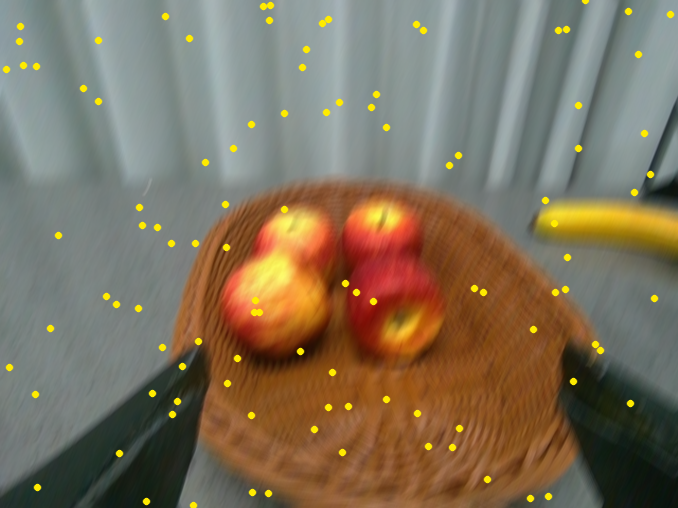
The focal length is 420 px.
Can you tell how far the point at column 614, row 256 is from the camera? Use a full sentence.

In camera coordinates, the point at column 614, row 256 has a depth of 45.2 cm.

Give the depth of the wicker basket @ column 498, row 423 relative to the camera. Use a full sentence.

The estimated depth of the wicker basket @ column 498, row 423 from the camera is 24.4 cm.

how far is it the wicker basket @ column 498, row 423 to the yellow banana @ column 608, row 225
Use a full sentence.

Measured in 3D, the distance from the wicker basket @ column 498, row 423 to the yellow banana @ column 608, row 225 is 32.8 cm.

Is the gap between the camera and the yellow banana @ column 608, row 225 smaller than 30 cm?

No.

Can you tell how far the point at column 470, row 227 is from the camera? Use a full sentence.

The point at column 470, row 227 lies at roughly 36.1 cm from the camera.

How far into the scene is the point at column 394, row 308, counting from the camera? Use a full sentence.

The point at column 394, row 308 lies at roughly 26.5 cm from the camera.

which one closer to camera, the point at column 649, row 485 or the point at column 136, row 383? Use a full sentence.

When the point at column 649, row 485 and the point at column 136, row 383 are compared by distance to the camera, the closer is the point at column 649, row 485.

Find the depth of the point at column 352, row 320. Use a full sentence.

The point at column 352, row 320 has a depth from the camera of 27.9 cm.

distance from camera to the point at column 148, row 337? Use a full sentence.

The estimated depth of the point at column 148, row 337 from the camera is 32.4 cm.

